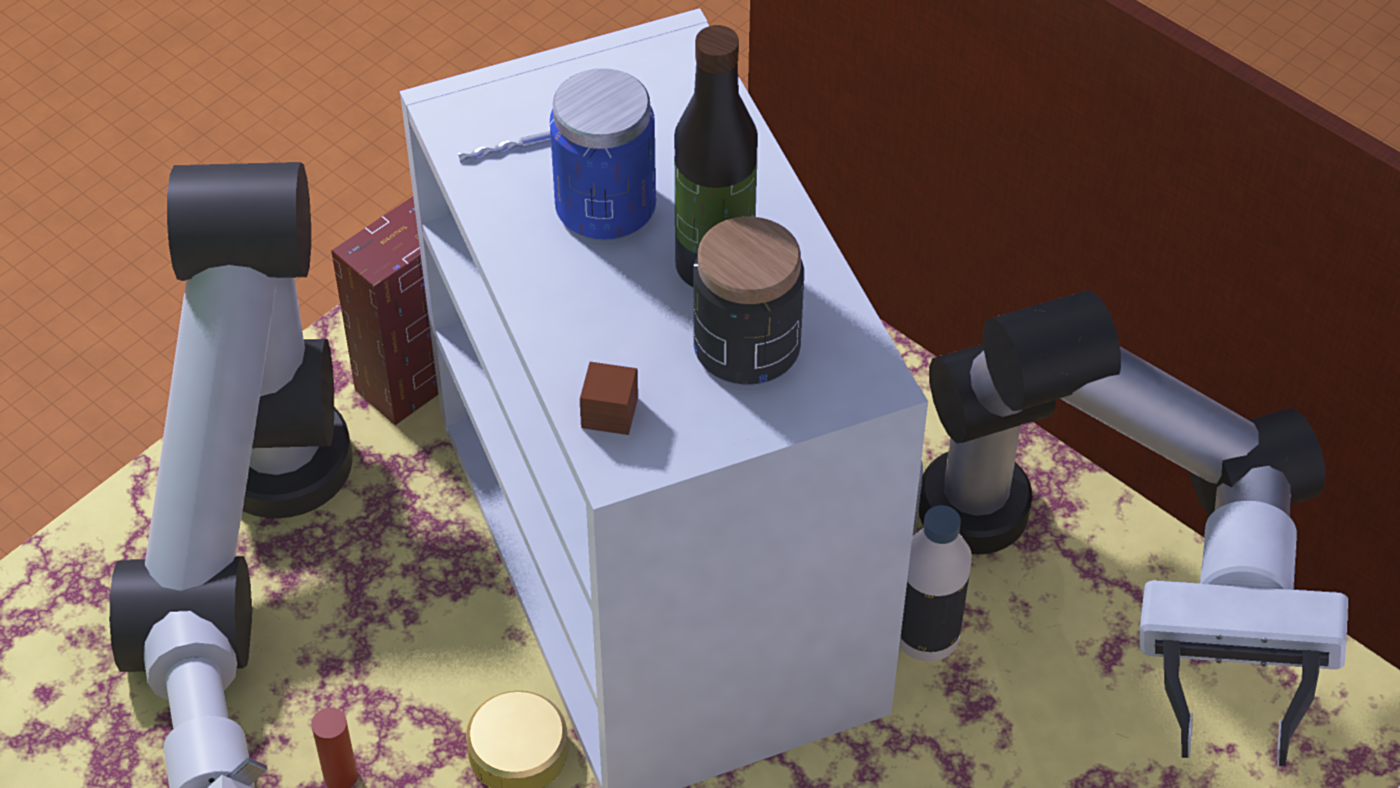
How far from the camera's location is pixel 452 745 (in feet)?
7.064

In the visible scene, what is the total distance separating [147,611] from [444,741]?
0.900 feet

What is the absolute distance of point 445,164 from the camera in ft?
6.481

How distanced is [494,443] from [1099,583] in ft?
1.826

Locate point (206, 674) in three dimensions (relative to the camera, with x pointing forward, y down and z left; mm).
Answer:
(2109, 234, 412)

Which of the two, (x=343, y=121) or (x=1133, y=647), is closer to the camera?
(x=1133, y=647)

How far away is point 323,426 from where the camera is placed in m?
2.219

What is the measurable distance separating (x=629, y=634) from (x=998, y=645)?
1.442ft

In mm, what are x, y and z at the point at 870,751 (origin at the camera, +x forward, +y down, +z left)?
(2151, 304, -145)

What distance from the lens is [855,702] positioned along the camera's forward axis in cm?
213.3

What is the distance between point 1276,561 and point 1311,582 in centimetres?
74.9

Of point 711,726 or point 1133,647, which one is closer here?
point 711,726

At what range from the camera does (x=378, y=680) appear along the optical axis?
7.195ft

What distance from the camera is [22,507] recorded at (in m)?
3.170

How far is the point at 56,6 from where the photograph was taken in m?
3.733

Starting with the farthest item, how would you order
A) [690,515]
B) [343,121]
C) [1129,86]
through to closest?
[343,121] > [1129,86] > [690,515]

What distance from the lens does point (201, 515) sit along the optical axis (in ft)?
6.995
